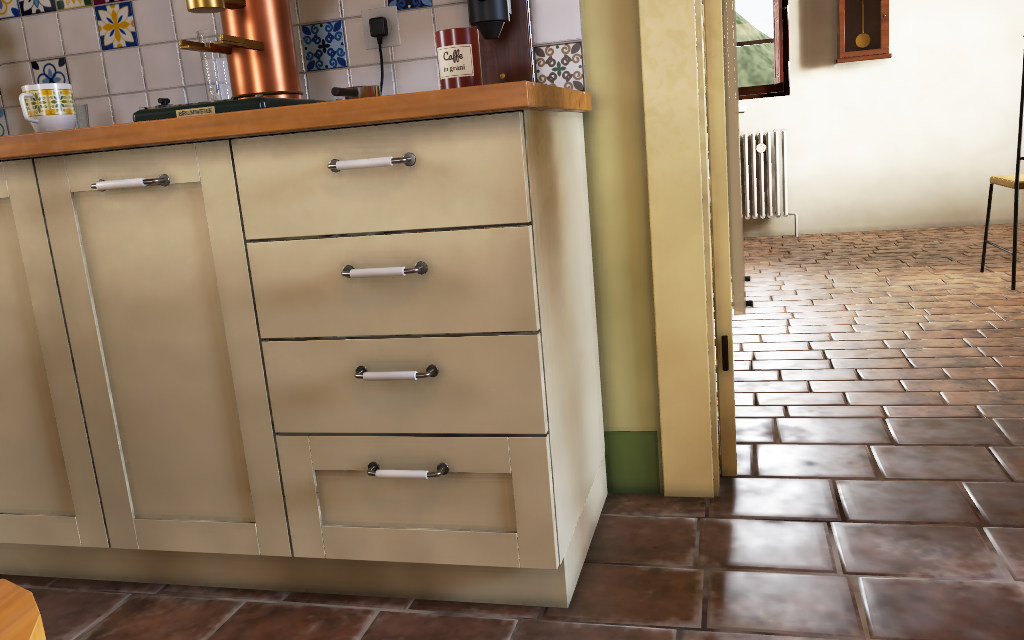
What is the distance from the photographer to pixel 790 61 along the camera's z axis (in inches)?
224.71

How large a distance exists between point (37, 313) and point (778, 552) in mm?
1473

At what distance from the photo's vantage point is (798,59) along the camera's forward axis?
5.69 metres

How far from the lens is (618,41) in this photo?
174.9 centimetres

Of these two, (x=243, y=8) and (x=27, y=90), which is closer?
(x=27, y=90)

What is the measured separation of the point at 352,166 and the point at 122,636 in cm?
95.8

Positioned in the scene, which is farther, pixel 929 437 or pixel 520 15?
pixel 929 437

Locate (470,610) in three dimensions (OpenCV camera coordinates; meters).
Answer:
(-0.075, 0.522, 1.529)

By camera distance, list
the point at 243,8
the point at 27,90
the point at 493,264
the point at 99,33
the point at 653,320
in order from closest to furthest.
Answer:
1. the point at 493,264
2. the point at 27,90
3. the point at 243,8
4. the point at 653,320
5. the point at 99,33

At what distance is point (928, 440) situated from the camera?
2115 millimetres

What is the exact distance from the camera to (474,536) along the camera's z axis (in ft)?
4.80

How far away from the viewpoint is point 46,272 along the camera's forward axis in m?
1.56

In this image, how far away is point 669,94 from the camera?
1.73 m

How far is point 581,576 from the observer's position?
161.0cm

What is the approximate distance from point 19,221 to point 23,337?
0.23m

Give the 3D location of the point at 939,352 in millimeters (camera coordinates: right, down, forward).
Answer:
(1434, 109, 2852)

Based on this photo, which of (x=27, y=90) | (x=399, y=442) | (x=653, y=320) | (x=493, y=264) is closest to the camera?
(x=493, y=264)

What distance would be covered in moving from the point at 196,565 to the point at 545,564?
73.2cm

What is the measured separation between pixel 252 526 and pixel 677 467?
2.992ft

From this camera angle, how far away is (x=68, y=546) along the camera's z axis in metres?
1.76

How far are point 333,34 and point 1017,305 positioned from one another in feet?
9.55

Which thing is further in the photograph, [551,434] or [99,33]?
[99,33]

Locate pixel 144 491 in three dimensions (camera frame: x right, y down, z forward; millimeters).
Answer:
(-703, 328, 1627)
